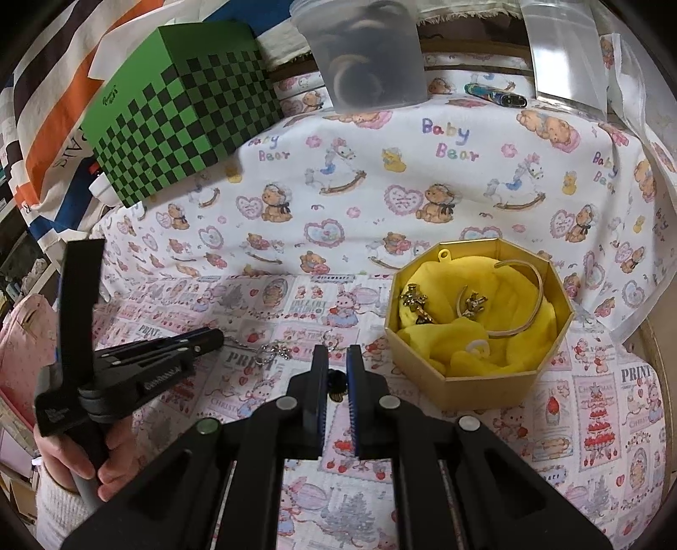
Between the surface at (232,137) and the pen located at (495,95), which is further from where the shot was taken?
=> the surface at (232,137)
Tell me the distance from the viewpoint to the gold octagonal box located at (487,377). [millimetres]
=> 101 mm
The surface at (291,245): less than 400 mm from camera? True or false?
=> true
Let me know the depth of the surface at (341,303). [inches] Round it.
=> 9 in
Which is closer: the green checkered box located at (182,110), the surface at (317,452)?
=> the surface at (317,452)
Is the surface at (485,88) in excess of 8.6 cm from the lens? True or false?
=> true
